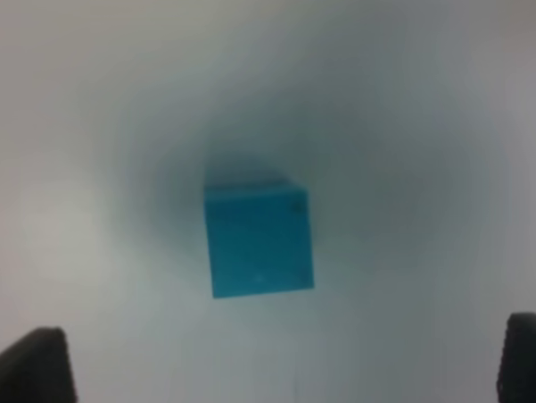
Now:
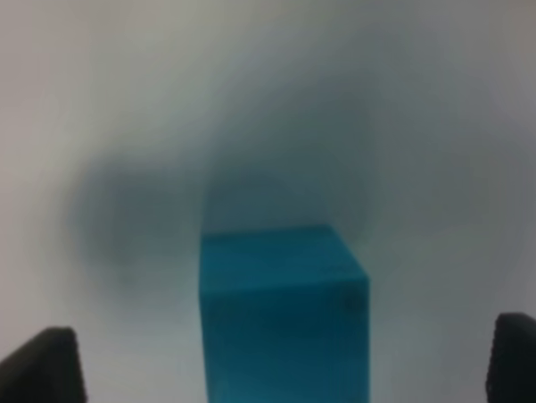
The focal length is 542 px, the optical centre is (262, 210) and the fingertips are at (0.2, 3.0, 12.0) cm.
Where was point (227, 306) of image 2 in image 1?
[222, 209]
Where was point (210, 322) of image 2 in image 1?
[212, 219]
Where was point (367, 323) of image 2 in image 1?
[307, 222]
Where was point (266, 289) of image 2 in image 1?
[244, 199]
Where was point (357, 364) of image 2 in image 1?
[302, 248]
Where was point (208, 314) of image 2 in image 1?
[210, 215]
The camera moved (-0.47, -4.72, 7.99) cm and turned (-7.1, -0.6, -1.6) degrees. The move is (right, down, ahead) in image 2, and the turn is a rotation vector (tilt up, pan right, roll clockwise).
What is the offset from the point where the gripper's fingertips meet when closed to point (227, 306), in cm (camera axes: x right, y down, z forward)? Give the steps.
Same point in image 1: (222, 209)
Lens distortion: small
Corrected for the turn = (222, 209) rotated by (7.1, 0.6, 1.6) degrees = (228, 140)
Shift in y = 140 − 306 = -166 px
Pixels from centre = 140 − 210 = -70 px
Depth = (focal length × move down − pixels from centre × move ahead) ÷ shift = (542 × (-4.72) − (-70) × 7.99) ÷ (-166) = (-2558.24 − (-559.3)) ÷ (-166) = -1998.94 ÷ (-166) = 12.0 cm
Right of the camera = (x − centre x) × depth ÷ focal length = (227 − 262) × 12.0 ÷ 542 = -0.8 cm
Down from the camera = (y − centre y) × depth ÷ focal length = (306 − 210) × 12.0 ÷ 542 = 2.1 cm
From the fingertips = (right, down, depth) − fingertips = (-0.8, 2.1, 12.0) − (0.2, 3.0, 12.0) = (-1.0, -0.9, 0.0) cm
Between the fingers? yes
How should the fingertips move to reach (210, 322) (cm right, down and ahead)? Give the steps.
Same point in image 1: (212, 219)
Lens distortion: small
Corrected for the turn = (212, 219) rotated by (7.1, 0.6, 1.6) degrees = (218, 150)
Shift in y = 150 − 322 = -172 px
Pixels from centre = 150 − 210 = -60 px
Depth = (focal length × move down − pixels from centre × move ahead) ÷ shift = (542 × (-4.72) − (-60) × 7.99) ÷ (-172) = (-2558.24 − (-479.4)) ÷ (-172) = -2078.84 ÷ (-172) = 12.1 cm
Right of the camera = (x − centre x) × depth ÷ focal length = (210 − 262) × 12.1 ÷ 542 = -1.2 cm
Down from the camera = (y − centre y) × depth ÷ focal length = (322 − 210) × 12.1 ÷ 542 = 2.5 cm
From the fingertips = (right, down, depth) − fingertips = (-1.2, 2.5, 12.1) − (0.2, 3.0, 12.0) = (-1.4, -0.5, 0.1) cm
Between the fingers? yes
